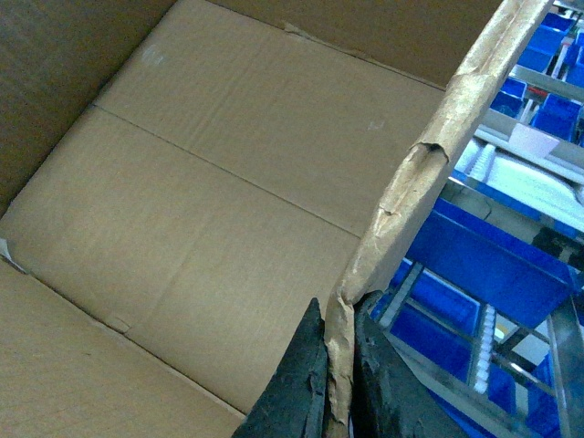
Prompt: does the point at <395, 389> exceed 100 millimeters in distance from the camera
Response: No

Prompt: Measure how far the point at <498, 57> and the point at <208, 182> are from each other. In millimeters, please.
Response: Around 234 millimeters

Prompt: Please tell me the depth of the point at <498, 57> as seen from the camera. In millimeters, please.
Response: Around 95 millimeters

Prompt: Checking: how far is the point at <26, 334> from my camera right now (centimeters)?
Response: Around 20.4 centimeters

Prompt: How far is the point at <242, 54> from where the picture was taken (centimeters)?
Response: Around 33.0 centimeters

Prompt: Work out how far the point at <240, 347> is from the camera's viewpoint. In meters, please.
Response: Around 0.253 meters

